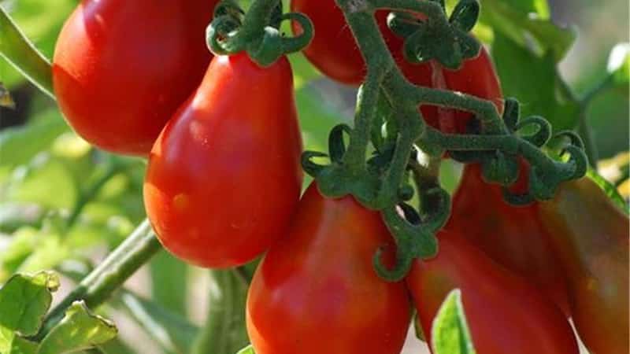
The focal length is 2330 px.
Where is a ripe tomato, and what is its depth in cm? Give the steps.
Pixel: (227, 165)
Opposite edges: (194, 263), (259, 68)
Size in pixels = sqrt((259 - 194)**2 + (263 - 68)**2) = 206 px
Actual size ~ 4.7 cm
Distance = focal length * actual size / size in pixels = 2330 * 4.7 / 206 = 53.2 cm
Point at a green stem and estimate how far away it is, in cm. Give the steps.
Pixel: (108, 274)
Opposite edges: (34, 338), (153, 234)
Size in pixels = sqrt((153 - 34)**2 + (338 - 234)**2) = 158 px
Actual size ~ 4.2 cm
Distance = focal length * actual size / size in pixels = 2330 * 4.2 / 158 = 61.9 cm
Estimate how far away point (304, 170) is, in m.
0.544
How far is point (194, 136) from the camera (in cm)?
53.0
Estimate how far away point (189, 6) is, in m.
0.561
